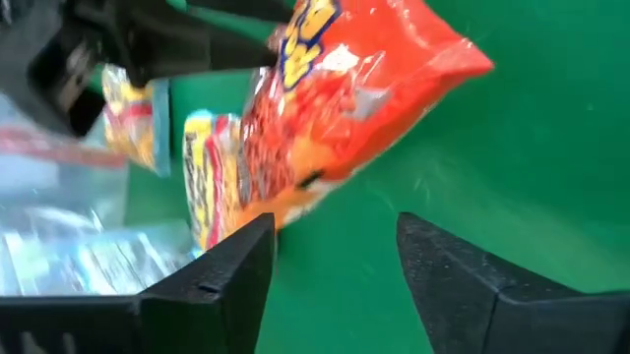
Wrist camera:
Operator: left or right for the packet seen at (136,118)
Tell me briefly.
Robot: From what I can see, left.
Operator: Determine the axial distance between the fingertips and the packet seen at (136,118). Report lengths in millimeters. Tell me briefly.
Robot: About 242 mm along the axis.
